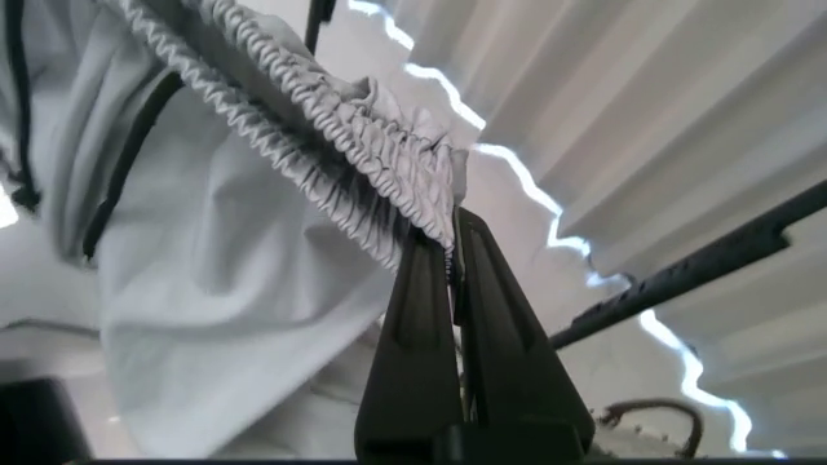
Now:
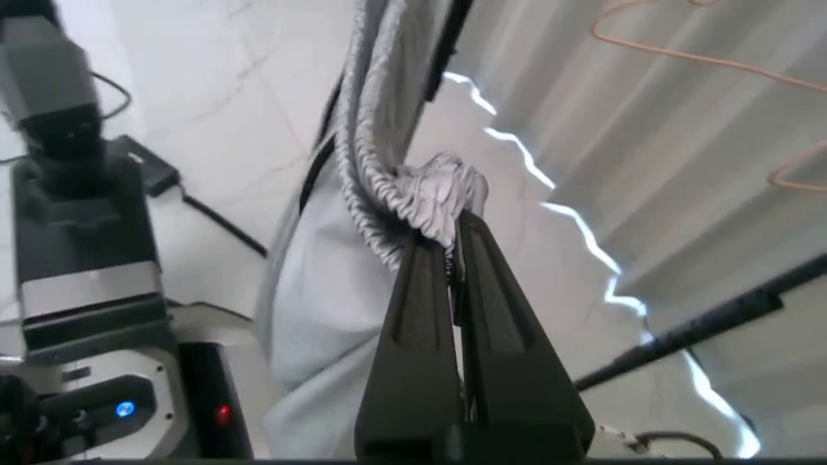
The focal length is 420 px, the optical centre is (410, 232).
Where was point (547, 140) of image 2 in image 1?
[472, 73]
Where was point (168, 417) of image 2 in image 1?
out of view
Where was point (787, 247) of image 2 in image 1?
[732, 168]
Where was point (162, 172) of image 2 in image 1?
out of view
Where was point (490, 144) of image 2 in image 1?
[411, 83]
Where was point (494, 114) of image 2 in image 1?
[411, 47]
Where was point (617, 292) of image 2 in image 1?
[559, 235]
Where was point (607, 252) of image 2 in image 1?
[547, 192]
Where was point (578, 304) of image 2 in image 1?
[520, 252]
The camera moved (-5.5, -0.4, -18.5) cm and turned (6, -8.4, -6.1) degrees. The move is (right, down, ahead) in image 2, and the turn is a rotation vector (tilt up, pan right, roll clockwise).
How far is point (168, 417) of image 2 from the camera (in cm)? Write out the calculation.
Match in image 1: out of view, so can't triangulate
Depth ≈ 49.3 cm
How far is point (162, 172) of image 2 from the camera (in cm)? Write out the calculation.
Match in image 1: out of view, so can't triangulate
Depth ≈ 119.0 cm
